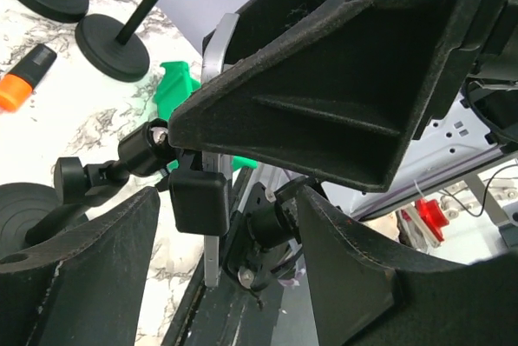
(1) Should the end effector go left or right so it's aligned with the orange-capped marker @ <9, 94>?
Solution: Left
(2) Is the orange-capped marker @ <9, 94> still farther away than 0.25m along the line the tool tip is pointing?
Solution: Nope
